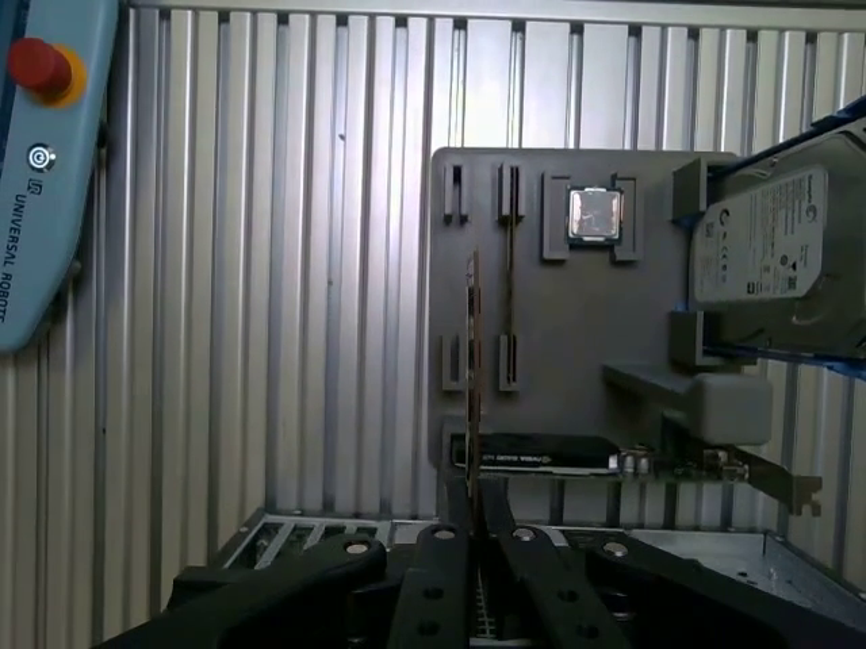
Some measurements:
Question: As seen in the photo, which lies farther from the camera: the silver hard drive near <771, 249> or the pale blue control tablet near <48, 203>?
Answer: The pale blue control tablet.

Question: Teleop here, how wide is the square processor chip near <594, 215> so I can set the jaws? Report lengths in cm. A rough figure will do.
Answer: 3 cm.

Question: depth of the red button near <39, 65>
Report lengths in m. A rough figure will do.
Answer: 0.29 m.

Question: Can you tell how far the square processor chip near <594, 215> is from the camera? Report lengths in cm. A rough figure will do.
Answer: 34 cm.

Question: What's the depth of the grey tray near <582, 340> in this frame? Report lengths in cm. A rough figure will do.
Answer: 35 cm.

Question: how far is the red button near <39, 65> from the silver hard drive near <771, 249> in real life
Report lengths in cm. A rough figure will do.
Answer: 41 cm.

